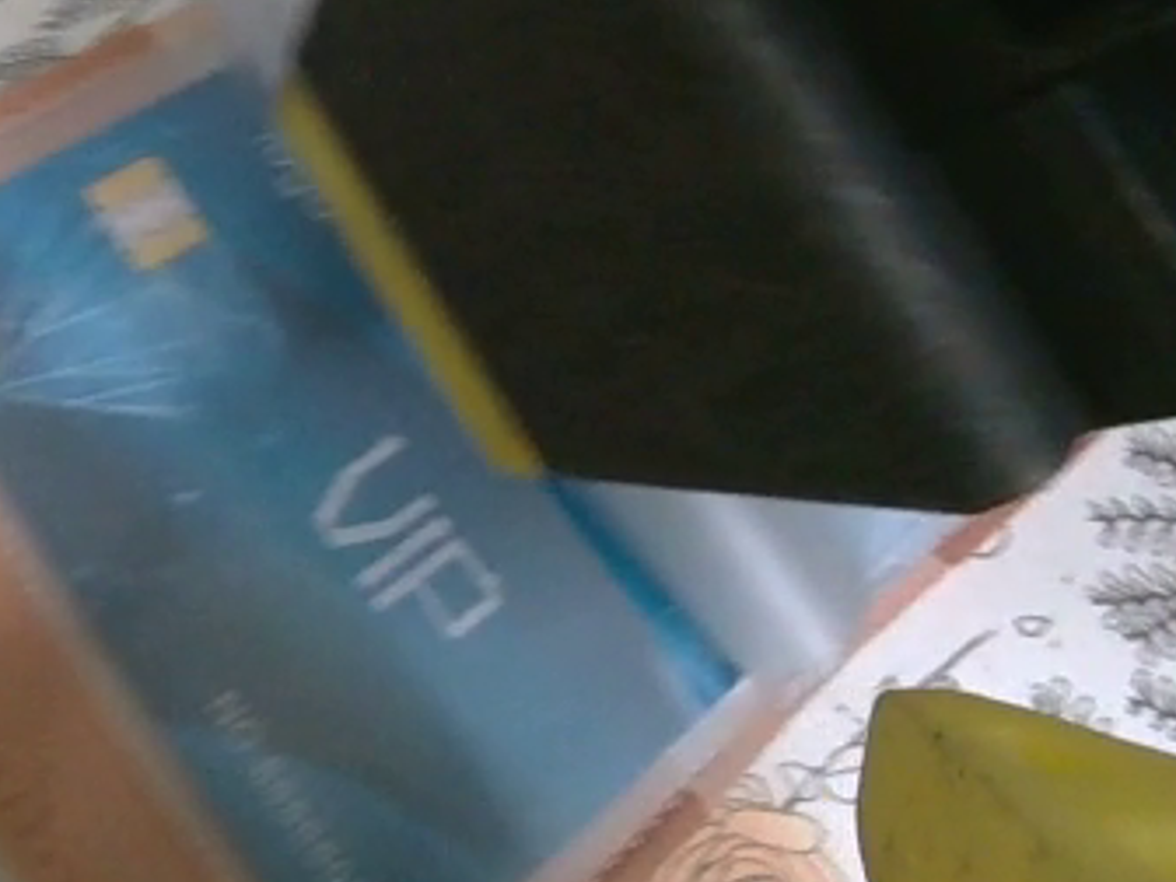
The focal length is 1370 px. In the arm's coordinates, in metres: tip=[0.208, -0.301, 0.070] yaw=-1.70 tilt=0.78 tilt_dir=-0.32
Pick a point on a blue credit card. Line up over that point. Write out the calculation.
Blue credit card: at (393, 656)
Going straight down, the gripper lands at: (332, 754)
Error right in the image ≈ 0.007 m
Error up in the image ≈ 0.009 m
Image right, in the arm's axes = (cos(yaw), sin(yaw)) = (cos(-1.70), sin(-1.70)) = (-0.129, -0.992)
Image up, in the arm's axes = (-sin(yaw), cos(yaw)) = (0.992, -0.129)
Move = error right × image right + error up × image up = 0.007 × (-0.129, -0.992) + 0.009 × (0.992, -0.129) = (0.008, -0.008) m
New position = tip + move = (0.208, -0.301) + (0.008, -0.008) = (0.216, -0.309) m
Distance to move = √(0.008² + (-0.008)²) = 0.011 m
Already lined up (within 0.02 m)? 0.011 < 0.02, so yes
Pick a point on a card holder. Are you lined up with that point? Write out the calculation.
Card holder: at (169, 687)
Going straight down, the gripper lands at: (332, 754)
Error right in the image ≈ -0.016 m
Error up in the image ≈ 0.006 m
Image right, in the arm's axes = (cos(yaw), sin(yaw)) = (cos(-1.70), sin(-1.70)) = (-0.129, -0.992)
Image up, in the arm's axes = (-sin(yaw), cos(yaw)) = (0.992, -0.129)
Move = error right × image right + error up × image up = -0.016 × (-0.129, -0.992) + 0.006 × (0.992, -0.129) = (0.008, 0.015) m
New position = tip + move = (0.208, -0.301) + (0.008, 0.015) = (0.216, -0.286) m
Distance to move = √(0.008² + 0.015²) = 0.017 m
Lined up (within 0.02 m)? 0.017 < 0.02, so yes
